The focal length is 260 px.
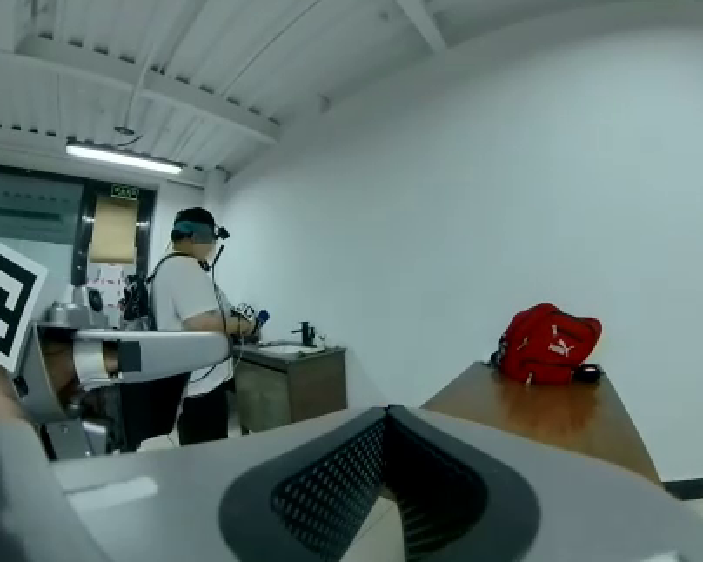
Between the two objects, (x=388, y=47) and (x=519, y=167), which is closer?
(x=519, y=167)

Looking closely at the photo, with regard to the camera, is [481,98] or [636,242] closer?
[636,242]

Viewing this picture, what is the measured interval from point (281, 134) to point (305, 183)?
867 mm

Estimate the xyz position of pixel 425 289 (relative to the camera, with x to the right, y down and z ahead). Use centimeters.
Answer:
(40.5, 4.8, 140.4)

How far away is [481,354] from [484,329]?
0.125 meters

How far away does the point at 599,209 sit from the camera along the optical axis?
826 millimetres

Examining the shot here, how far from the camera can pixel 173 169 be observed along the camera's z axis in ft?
8.144

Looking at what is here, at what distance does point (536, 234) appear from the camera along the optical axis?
101.9cm

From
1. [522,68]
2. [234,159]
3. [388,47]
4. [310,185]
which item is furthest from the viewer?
[234,159]

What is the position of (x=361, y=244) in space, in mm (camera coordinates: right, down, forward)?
(61, -241, 1727)

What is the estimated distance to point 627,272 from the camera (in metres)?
0.745

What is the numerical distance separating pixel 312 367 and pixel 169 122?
115.80 inches

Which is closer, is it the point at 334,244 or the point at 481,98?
the point at 481,98

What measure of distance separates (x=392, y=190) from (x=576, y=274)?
1.128 metres

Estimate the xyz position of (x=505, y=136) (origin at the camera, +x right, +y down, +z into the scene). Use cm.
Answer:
(76.8, -75.7, 111.3)

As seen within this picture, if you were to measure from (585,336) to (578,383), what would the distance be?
176mm

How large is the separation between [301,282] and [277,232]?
0.618 meters

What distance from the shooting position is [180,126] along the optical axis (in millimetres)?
2457

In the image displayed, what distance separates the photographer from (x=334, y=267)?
187.9 centimetres

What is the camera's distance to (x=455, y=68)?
1.308 m

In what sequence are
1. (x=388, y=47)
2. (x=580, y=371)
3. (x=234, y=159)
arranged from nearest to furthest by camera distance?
1. (x=580, y=371)
2. (x=388, y=47)
3. (x=234, y=159)

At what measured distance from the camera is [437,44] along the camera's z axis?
1.332 metres

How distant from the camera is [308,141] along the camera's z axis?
7.273 ft
